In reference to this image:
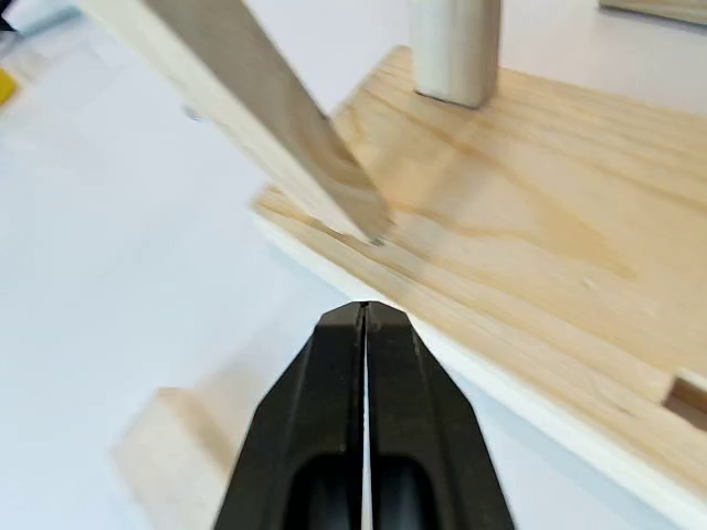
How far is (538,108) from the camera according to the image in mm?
162

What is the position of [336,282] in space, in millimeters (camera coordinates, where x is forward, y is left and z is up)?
(167, 12, 4)

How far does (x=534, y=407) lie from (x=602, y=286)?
48 millimetres

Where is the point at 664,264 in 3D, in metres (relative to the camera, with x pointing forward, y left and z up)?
(0.115, -0.105, 0.009)

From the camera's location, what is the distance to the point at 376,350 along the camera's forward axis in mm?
71

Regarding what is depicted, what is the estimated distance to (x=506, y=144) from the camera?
0.515 feet

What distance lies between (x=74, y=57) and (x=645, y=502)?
0.681 m

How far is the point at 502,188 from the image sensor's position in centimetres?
14.6

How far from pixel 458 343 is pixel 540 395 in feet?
0.097

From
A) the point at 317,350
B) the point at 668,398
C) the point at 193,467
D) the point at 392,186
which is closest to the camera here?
the point at 317,350

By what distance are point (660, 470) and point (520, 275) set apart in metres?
0.069

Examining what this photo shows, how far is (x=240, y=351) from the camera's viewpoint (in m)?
0.172

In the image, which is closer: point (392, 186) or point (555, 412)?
point (555, 412)

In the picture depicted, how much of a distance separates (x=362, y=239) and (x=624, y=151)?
11.5 centimetres

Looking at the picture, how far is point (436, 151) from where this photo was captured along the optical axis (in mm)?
165

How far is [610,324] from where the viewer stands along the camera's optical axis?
11.1cm

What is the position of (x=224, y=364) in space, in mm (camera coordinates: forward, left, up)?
(170, 69, -38)

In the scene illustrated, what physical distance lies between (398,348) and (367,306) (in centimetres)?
2.1

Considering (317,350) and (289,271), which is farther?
(289,271)

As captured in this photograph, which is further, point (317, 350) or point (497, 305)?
point (497, 305)

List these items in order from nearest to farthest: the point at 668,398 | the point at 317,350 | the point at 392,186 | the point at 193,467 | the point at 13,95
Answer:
the point at 317,350 < the point at 668,398 < the point at 193,467 < the point at 392,186 < the point at 13,95

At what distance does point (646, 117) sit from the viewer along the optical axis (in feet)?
0.476

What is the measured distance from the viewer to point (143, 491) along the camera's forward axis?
128 mm
